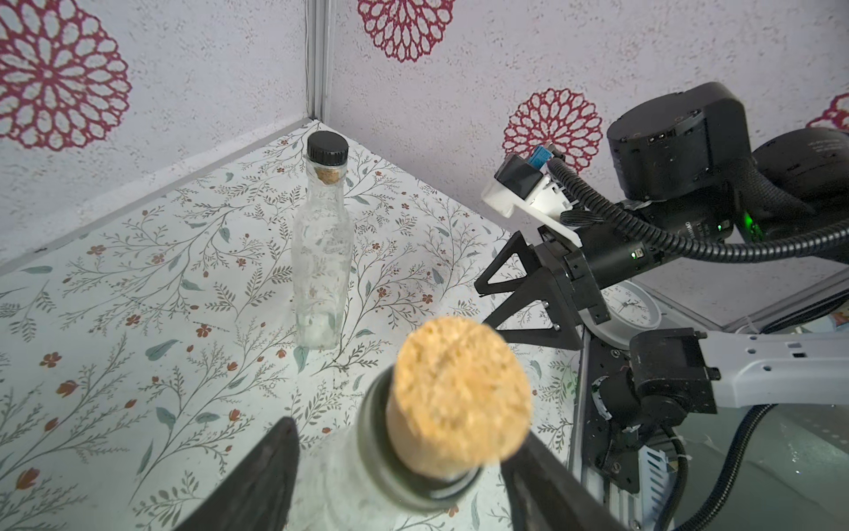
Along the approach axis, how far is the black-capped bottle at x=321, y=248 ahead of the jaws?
about 17.0 cm

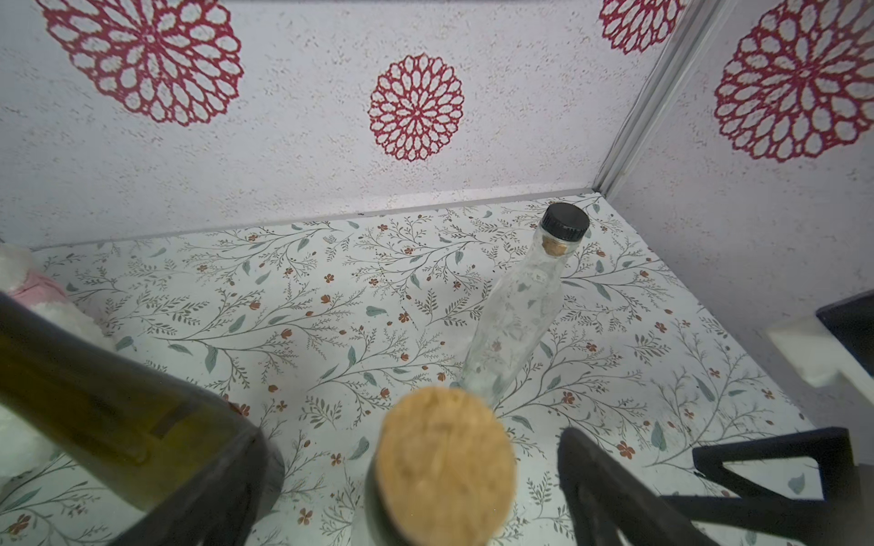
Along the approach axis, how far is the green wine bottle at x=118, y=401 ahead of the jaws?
about 4.9 cm

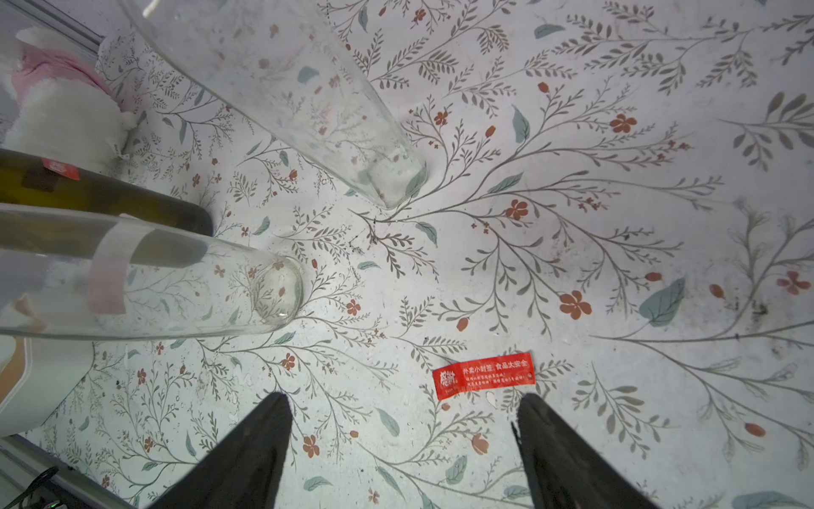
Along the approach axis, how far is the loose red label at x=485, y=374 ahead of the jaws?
about 9.4 cm

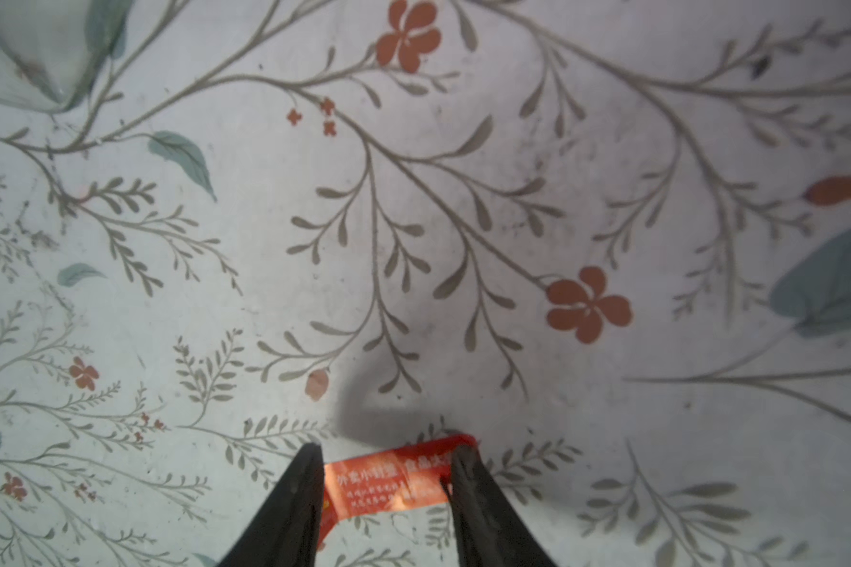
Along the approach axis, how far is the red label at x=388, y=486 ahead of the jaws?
about 0.5 cm

